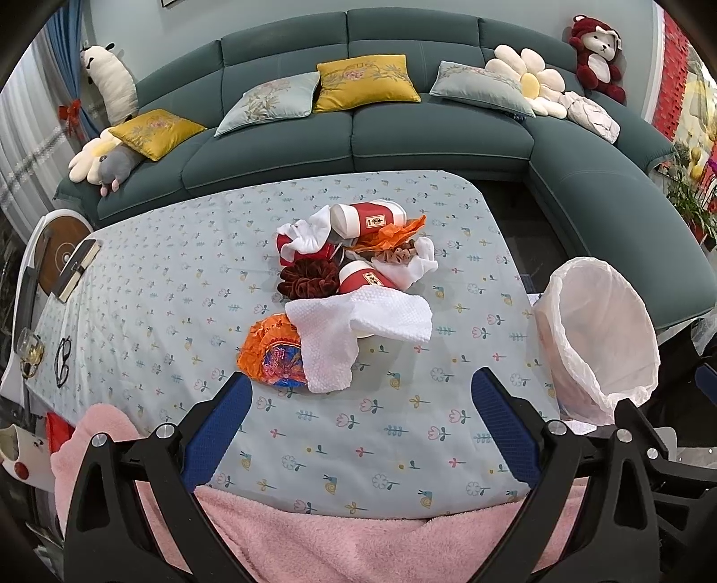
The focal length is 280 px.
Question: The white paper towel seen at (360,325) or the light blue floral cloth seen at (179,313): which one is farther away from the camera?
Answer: light blue floral cloth

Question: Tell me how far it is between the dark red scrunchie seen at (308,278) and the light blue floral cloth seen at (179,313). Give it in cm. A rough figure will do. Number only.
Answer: 23

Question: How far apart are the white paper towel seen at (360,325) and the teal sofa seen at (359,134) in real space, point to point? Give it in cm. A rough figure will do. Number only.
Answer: 83

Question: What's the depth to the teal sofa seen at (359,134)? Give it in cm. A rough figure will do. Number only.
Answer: 84

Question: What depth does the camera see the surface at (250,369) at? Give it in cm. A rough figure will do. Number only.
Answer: 30

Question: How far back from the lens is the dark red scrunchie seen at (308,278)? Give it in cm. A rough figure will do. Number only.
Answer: 36

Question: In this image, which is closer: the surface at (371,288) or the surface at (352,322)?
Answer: surface at (352,322)

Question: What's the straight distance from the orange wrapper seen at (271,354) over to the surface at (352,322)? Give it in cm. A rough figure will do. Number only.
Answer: 12

